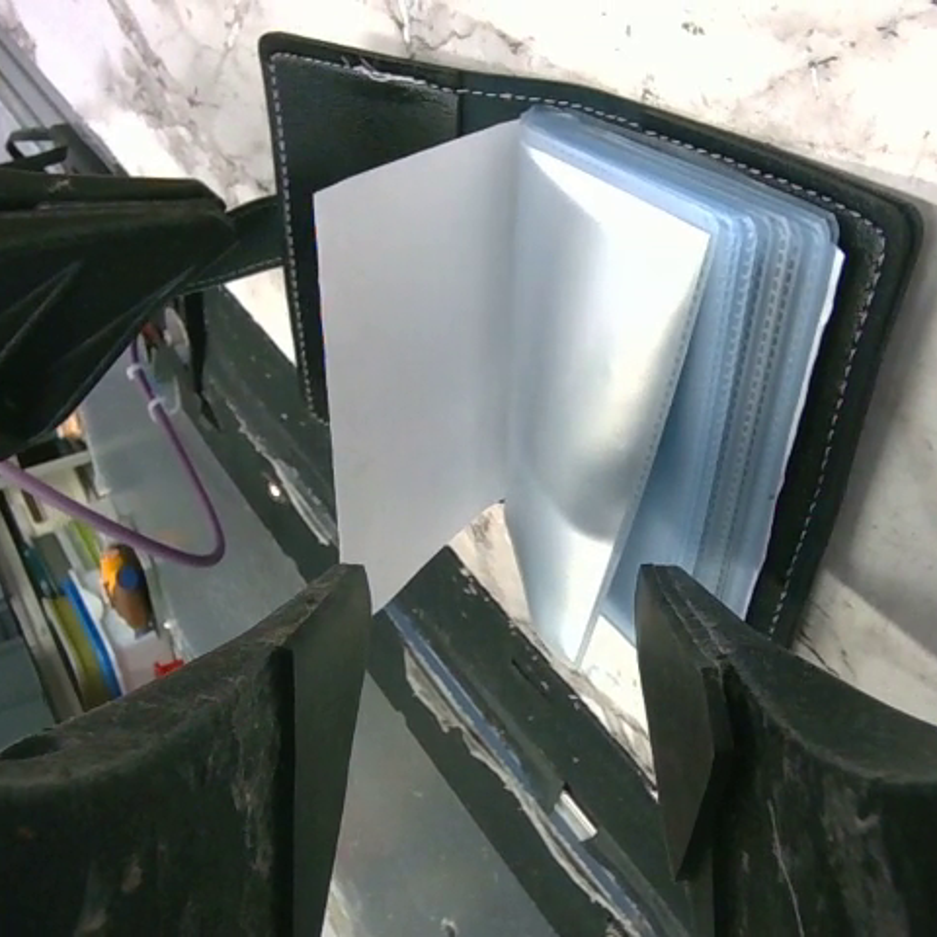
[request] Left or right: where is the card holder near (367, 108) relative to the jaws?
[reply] Left
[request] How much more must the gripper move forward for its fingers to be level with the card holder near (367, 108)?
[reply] 3.7in
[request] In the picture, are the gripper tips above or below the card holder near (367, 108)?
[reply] Below
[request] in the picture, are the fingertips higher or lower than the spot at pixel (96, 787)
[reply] Higher
